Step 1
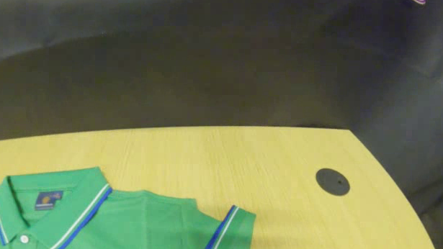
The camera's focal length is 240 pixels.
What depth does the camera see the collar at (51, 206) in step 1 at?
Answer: ~20 centimetres
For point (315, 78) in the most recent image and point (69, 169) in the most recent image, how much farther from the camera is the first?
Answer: ~7 centimetres
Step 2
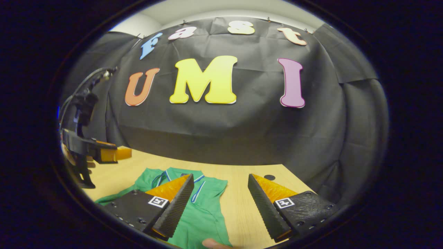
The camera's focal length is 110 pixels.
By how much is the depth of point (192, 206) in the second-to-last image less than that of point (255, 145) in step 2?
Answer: 30 centimetres
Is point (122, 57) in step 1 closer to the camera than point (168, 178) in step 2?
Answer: yes
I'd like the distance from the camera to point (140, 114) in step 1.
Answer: ~34 centimetres
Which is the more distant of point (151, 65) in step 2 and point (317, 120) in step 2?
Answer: point (151, 65) in step 2
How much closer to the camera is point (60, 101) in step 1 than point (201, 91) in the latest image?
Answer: 23 centimetres
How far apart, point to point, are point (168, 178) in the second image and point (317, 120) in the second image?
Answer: ~78 centimetres
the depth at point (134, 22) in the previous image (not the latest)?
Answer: ~24 centimetres
